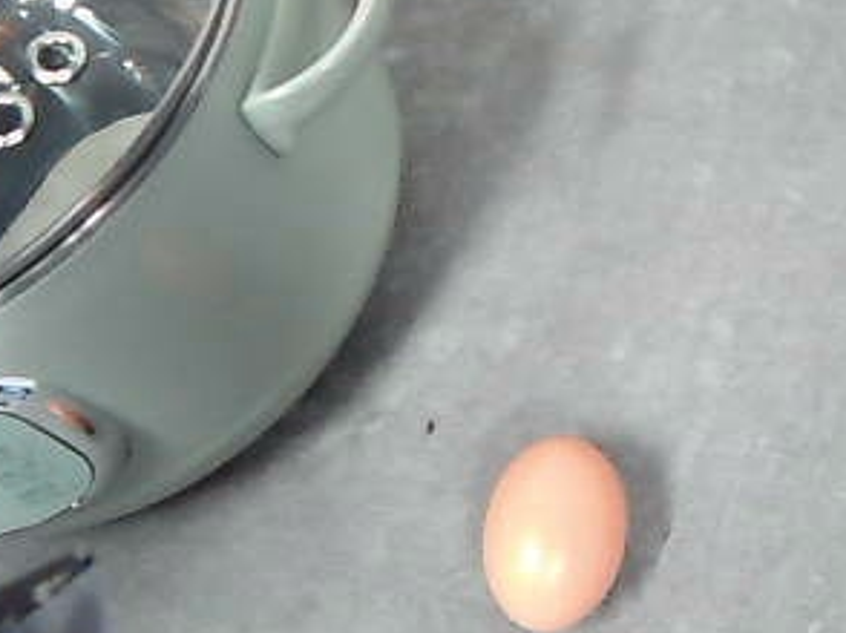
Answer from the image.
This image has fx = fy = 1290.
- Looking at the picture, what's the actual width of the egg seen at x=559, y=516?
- 41 mm
